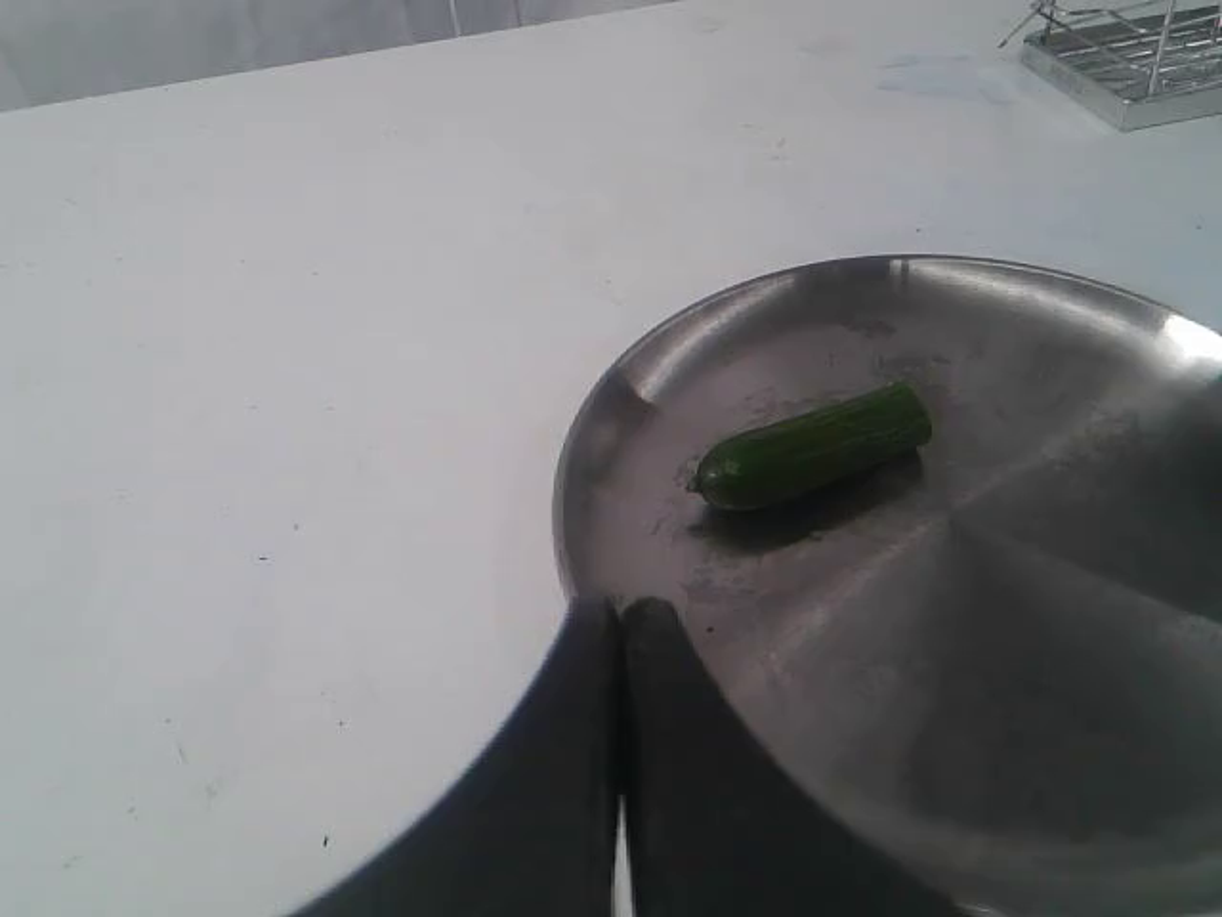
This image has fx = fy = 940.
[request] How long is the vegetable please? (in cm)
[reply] about 8.7cm
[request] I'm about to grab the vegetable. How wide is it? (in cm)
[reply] about 2.7cm
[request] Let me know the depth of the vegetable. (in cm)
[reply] about 30.5cm
